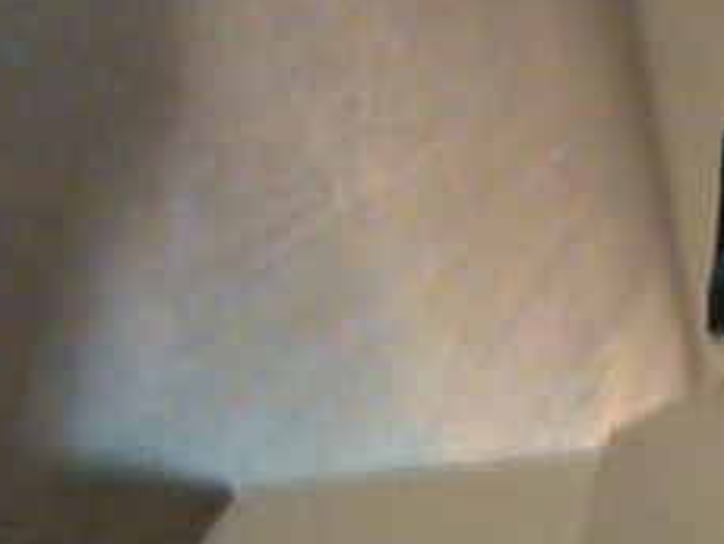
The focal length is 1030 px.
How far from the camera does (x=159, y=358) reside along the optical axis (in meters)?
0.258

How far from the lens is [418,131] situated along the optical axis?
41.3 cm

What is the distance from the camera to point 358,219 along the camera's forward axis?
1.167 feet

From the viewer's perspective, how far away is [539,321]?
1.672ft

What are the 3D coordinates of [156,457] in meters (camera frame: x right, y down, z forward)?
(-0.045, 0.043, 0.250)

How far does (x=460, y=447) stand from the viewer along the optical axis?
399 millimetres

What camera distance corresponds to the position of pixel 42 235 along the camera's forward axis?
9.19 inches

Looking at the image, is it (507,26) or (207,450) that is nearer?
(207,450)

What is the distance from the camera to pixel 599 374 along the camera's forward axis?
1.946 ft

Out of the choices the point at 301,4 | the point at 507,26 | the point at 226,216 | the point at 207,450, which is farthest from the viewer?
the point at 507,26

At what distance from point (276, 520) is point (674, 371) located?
0.607 m

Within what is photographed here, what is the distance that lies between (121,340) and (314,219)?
97 millimetres

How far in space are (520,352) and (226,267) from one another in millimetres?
219

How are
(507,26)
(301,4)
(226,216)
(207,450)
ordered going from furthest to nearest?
(507,26) > (301,4) > (226,216) > (207,450)

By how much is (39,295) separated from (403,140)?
7.59 inches

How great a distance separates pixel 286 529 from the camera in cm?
24.7

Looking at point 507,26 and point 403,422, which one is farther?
point 507,26

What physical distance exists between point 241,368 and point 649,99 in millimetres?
652

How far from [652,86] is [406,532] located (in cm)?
72.2

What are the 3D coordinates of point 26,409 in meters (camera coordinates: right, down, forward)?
(-0.063, 0.028, 0.221)

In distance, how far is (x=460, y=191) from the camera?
44.1 cm

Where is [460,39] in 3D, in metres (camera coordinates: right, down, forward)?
(0.045, -0.102, 0.469)
